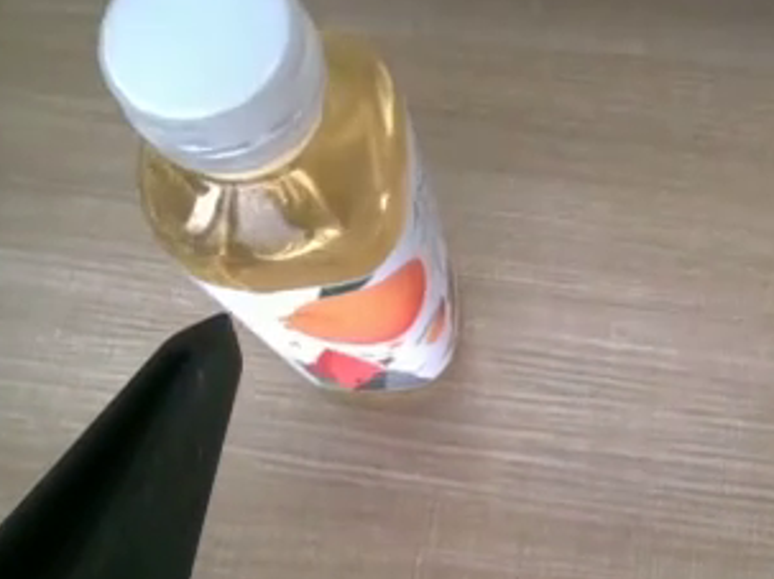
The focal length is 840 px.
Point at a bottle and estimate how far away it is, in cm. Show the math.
Position in the image: (284, 192)
Endpoints: (145, 215), (409, 135)
Size in pixels = √((409 - 145)² + (215 - 135)²) = 276 px
True size ≈ 6.4 cm
Depth = focal length × true size / size in pixels = 840 × 6.4 / 276 = 19.5 cm
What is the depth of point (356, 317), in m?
0.224
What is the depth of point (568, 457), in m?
0.316
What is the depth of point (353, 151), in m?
0.186
